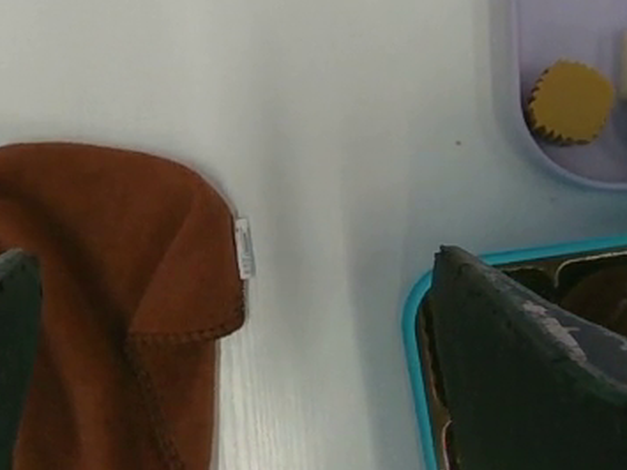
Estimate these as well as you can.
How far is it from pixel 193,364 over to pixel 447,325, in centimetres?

Close to 17 cm.

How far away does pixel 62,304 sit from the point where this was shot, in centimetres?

I'd estimate 28 cm.

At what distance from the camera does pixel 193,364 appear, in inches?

12 in from the camera.

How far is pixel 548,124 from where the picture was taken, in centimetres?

Maybe 28 cm.

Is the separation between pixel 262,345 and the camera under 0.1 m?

no

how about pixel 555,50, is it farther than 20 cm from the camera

yes

